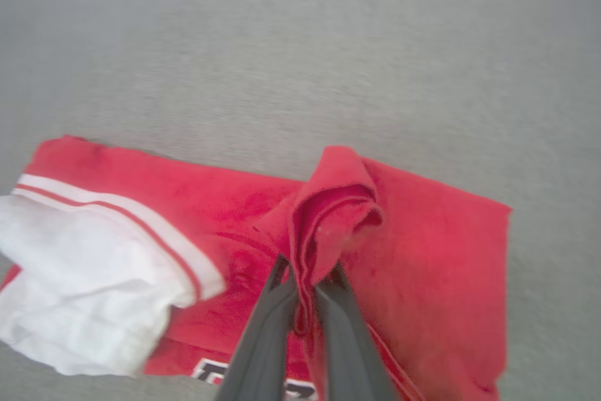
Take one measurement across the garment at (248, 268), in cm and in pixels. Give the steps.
Actual span ~ 29.9 cm
Opposite edges: (13, 260), (505, 278)
Apparent span = sqrt((505 - 13)**2 + (278 - 260)**2) = 492 px
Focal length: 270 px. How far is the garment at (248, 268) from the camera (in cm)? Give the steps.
Distance = focal length * actual span / apparent span = 270 * 29.9 / 492 = 16.4 cm
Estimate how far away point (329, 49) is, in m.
0.231
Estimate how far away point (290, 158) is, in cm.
19.8
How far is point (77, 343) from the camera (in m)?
0.145
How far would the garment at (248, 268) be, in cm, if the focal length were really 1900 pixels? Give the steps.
Distance = focal length * actual span / apparent span = 1900 * 29.9 / 492 = 115.5 cm
